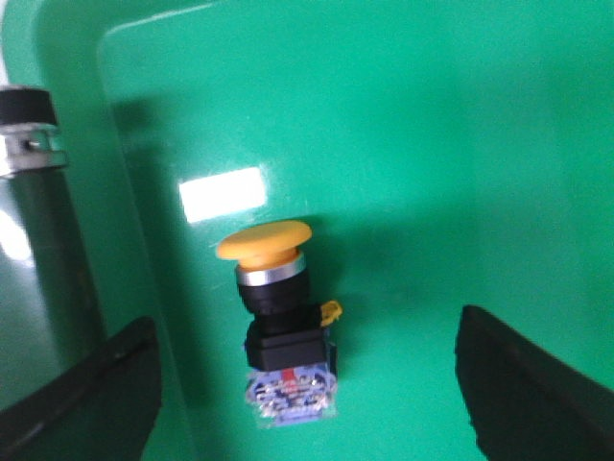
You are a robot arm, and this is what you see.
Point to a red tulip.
No red tulip in this image
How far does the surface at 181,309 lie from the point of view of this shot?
212 millimeters
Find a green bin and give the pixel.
403,144
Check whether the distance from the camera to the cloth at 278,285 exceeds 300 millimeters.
No cloth visible
